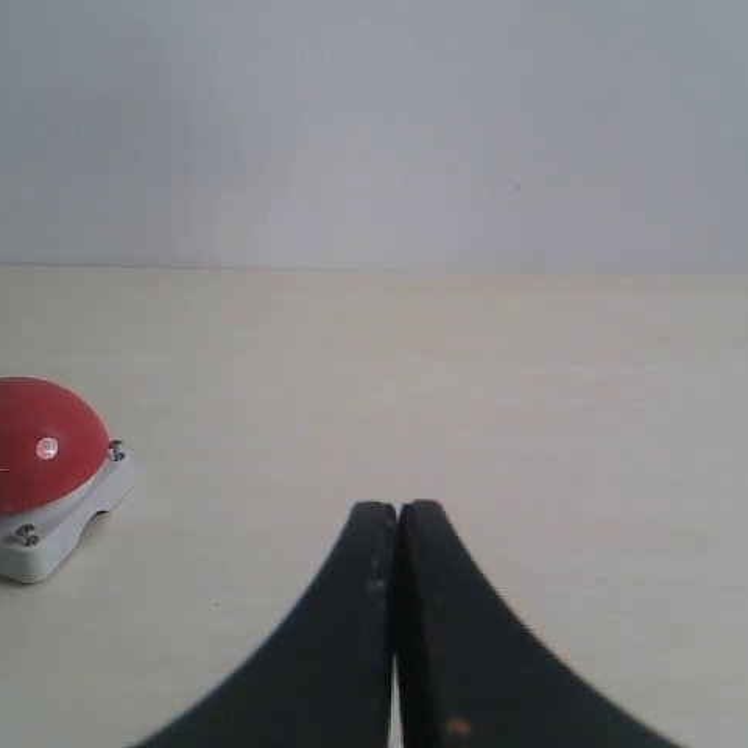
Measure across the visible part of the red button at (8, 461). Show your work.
Actual size ≈ 6.6 cm
Opposite edges: (8, 377), (8, 513)
Apparent size = 513 - 377 = 136 px
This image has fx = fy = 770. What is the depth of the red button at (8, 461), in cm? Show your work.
Depth = focal length × actual size / apparent size = 770 × 6.6 / 136 = 37.4 cm
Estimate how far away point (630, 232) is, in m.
0.687
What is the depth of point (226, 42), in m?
0.582
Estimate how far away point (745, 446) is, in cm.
48.0
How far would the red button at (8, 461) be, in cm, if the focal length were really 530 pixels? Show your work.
Depth = focal length × actual size / apparent size = 530 × 6.6 / 136 = 25.7 cm
